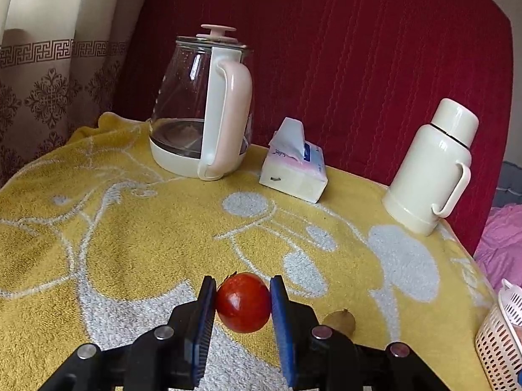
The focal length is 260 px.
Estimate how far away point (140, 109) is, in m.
0.847
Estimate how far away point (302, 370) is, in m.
0.067
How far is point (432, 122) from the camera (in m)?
0.342
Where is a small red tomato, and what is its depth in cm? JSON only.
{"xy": [243, 301], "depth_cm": 11.4}
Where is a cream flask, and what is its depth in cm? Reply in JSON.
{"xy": [433, 169], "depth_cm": 34.0}
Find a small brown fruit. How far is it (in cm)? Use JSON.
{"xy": [340, 321], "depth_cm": 18.4}
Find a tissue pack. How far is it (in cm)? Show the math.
Location: (294, 169)
Opposite edges: (268, 148), (325, 169)
Apparent size = sqrt((325 - 268)^2 + (169 - 148)^2) = 61 px
Real size ≈ 8.7 cm
Distance from the camera = focal length * real size / apparent size = 260 * 8.7 / 61 = 37.1 cm
